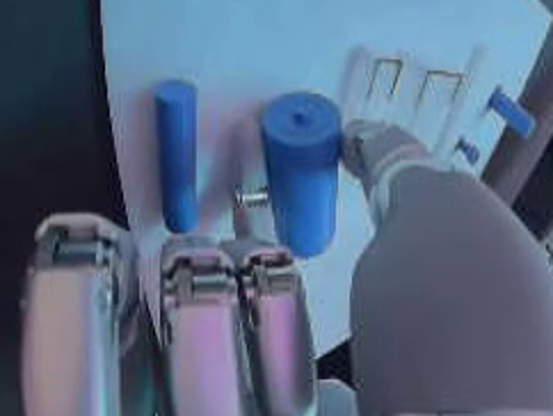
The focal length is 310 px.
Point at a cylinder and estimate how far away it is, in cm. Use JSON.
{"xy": [302, 170], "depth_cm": 12.5}
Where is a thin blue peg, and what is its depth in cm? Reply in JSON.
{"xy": [179, 149], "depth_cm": 10.0}
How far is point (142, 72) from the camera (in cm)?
9.2
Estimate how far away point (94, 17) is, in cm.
7.4
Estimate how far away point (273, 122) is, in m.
0.12
